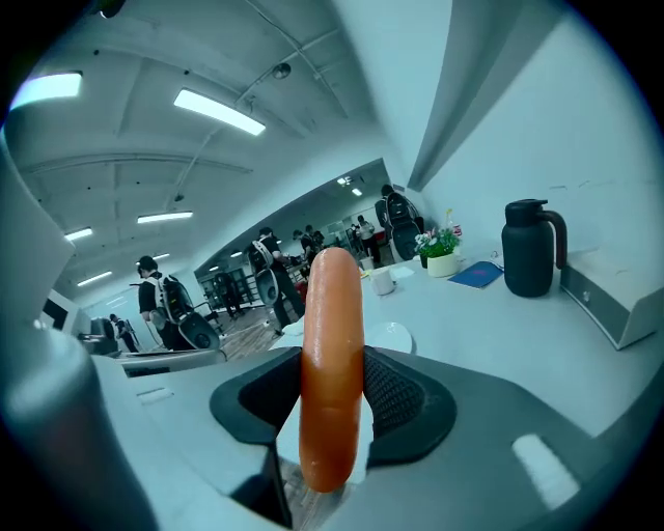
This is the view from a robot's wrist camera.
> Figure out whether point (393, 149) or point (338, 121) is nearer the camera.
Point (393, 149).
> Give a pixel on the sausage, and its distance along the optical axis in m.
(333, 363), 0.09 m
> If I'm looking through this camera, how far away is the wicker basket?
This photo doesn't show any wicker basket.
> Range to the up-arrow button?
I can't see the up-arrow button here.
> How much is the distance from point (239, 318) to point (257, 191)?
Roughly 3.05 m.
